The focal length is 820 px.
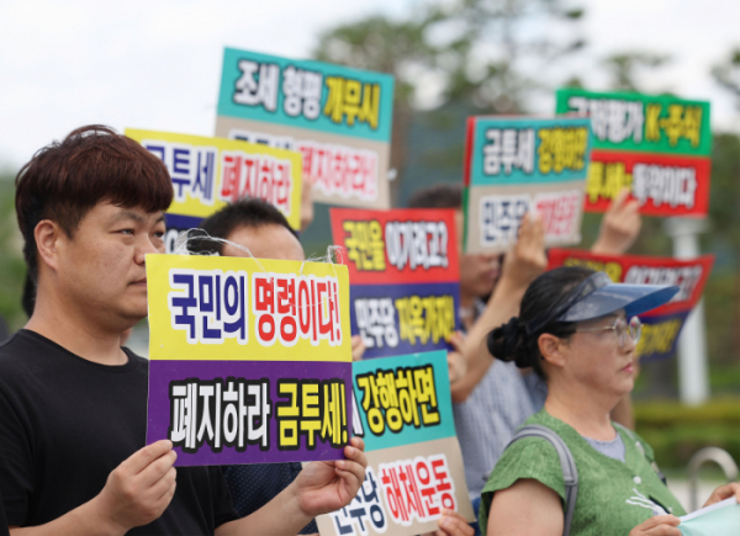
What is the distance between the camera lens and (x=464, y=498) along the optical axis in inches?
109

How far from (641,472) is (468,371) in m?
0.80

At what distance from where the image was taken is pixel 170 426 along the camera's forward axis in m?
1.72

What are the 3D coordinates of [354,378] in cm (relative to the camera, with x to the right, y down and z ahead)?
(-5, 35, 261)

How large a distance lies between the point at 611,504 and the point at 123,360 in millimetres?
1361

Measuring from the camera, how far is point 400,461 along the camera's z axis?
268 cm

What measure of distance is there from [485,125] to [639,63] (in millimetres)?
21176

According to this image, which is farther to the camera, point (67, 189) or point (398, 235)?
point (398, 235)

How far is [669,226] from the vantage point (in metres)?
24.1

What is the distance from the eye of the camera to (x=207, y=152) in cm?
322

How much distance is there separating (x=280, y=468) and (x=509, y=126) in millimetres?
2190

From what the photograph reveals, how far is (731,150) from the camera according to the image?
23.8 m

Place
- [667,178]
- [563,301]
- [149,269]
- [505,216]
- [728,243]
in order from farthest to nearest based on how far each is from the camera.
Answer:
[728,243] > [667,178] > [505,216] > [563,301] > [149,269]

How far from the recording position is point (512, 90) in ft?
75.4

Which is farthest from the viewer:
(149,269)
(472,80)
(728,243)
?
(728,243)

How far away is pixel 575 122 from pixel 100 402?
294cm

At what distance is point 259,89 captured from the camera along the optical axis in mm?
3678

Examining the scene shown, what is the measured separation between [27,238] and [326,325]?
2.48 ft

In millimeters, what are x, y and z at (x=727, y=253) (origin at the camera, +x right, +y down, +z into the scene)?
(14382, -596, 33156)

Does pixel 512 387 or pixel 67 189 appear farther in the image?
pixel 512 387

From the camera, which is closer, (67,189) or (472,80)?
(67,189)

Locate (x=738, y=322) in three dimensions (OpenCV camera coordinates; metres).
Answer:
(12.57, 1.85, 28.11)

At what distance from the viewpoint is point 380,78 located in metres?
4.00
